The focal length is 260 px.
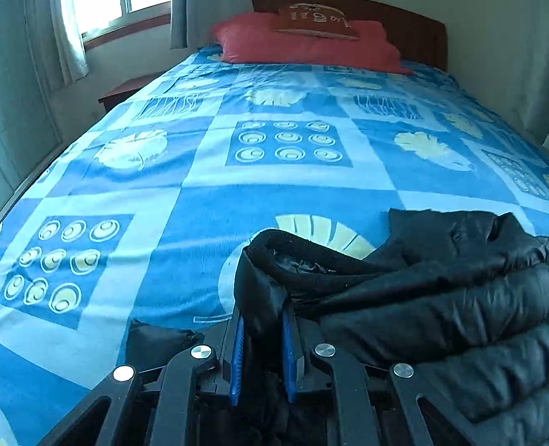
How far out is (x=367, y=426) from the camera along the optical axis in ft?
0.140

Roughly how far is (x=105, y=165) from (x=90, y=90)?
65.55 inches

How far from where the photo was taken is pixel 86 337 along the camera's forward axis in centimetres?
13.6

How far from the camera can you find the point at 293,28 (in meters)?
0.851

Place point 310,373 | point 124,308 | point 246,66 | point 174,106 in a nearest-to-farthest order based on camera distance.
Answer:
point 310,373, point 124,308, point 174,106, point 246,66

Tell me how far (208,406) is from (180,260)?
142 millimetres

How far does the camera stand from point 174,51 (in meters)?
1.184

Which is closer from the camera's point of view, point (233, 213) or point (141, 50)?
point (233, 213)

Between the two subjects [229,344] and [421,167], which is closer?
[229,344]

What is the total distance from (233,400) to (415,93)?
85.5 cm

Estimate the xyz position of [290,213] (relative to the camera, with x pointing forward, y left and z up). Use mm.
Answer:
(230, -14, 8)

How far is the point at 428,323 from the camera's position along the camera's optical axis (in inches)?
4.53

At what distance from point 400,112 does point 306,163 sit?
340 millimetres

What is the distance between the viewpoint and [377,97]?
53.5 cm

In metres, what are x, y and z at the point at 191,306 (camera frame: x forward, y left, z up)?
(0.159, 0.055, -0.056)

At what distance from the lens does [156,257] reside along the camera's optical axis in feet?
0.620

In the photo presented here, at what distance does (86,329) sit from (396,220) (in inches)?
10.70

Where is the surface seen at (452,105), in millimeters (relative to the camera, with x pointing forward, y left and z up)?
(616, -576, 391)

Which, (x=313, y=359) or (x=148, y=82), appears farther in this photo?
(x=148, y=82)

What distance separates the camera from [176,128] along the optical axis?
385 millimetres

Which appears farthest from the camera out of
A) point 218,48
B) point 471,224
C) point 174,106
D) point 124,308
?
point 218,48

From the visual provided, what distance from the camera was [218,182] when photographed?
26.8 centimetres

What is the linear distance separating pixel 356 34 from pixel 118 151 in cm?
108.0
